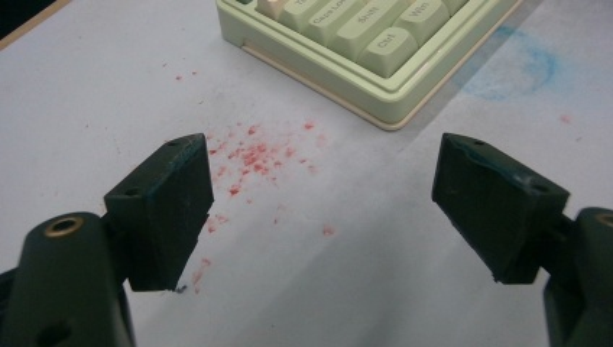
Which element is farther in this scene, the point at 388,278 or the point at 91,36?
the point at 91,36

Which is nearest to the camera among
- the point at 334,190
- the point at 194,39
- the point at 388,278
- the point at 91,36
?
the point at 388,278

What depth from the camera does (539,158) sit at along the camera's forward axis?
125 millimetres

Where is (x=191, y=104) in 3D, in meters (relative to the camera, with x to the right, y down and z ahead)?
(-0.072, -0.044, 0.197)

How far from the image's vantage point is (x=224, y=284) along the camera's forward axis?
0.438 feet

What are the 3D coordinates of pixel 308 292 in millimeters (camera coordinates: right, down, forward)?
(1, 47, 123)

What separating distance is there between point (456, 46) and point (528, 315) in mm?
112

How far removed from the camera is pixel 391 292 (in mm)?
115

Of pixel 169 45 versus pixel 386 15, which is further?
pixel 169 45

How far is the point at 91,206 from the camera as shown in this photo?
17.6 cm

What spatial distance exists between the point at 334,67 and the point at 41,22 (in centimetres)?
36.7

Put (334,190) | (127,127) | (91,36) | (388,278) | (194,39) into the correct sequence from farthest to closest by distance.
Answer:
(91,36) → (194,39) → (127,127) → (334,190) → (388,278)

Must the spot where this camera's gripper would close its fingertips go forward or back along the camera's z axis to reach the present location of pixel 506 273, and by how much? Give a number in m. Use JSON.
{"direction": "back", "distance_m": 0.030}

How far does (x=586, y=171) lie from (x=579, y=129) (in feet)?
0.064

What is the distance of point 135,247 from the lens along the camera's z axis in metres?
0.074

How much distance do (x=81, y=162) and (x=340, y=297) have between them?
182mm

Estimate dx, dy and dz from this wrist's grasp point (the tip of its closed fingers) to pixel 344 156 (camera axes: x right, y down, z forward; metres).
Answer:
(0.013, -0.003, 0.041)

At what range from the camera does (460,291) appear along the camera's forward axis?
4.32 inches

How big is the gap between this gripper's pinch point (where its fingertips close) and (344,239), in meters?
0.040

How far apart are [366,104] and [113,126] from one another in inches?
6.58

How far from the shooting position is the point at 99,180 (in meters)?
0.185

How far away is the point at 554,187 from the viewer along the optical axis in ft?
0.234

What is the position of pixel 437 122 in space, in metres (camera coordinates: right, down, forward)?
(0.060, -0.024, 0.145)

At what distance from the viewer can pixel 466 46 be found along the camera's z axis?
149 mm

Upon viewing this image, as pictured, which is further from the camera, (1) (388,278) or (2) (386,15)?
(2) (386,15)

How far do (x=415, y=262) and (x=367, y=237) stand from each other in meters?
0.020

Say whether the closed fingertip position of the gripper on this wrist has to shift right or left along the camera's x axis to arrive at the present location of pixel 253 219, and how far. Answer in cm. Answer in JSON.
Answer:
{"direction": "left", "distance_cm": 2.9}
